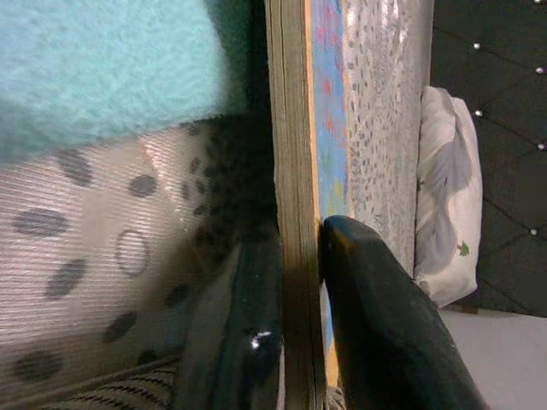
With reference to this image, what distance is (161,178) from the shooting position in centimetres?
8.4

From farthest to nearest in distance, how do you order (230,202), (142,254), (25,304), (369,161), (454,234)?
1. (454,234)
2. (369,161)
3. (230,202)
4. (142,254)
5. (25,304)

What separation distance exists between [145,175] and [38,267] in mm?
28

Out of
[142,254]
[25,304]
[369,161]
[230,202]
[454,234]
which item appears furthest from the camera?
[454,234]

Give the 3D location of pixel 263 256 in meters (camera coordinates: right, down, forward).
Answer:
(-0.003, 0.011, 0.077)

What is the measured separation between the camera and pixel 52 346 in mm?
65

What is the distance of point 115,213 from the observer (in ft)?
0.25

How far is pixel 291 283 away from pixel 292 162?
1.20 inches

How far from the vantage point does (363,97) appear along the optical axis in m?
0.32

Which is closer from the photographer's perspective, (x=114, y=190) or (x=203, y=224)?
(x=114, y=190)

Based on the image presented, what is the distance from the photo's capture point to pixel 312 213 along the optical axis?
0.282 ft

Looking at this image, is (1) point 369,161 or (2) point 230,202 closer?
(2) point 230,202

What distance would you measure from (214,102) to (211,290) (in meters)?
0.05

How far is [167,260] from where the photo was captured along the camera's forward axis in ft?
0.29

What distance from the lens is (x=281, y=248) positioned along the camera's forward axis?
84 millimetres

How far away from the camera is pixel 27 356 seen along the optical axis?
2.42 inches

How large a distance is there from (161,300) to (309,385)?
44mm

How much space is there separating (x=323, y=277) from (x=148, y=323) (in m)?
0.04

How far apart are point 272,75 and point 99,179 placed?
0.05 metres

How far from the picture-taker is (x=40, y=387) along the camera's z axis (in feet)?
0.21

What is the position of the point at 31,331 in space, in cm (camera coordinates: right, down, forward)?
(-4.5, 2.3, 6.2)

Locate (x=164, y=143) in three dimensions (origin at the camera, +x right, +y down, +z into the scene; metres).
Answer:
(-0.027, -0.015, 0.082)

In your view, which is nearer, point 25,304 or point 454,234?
point 25,304
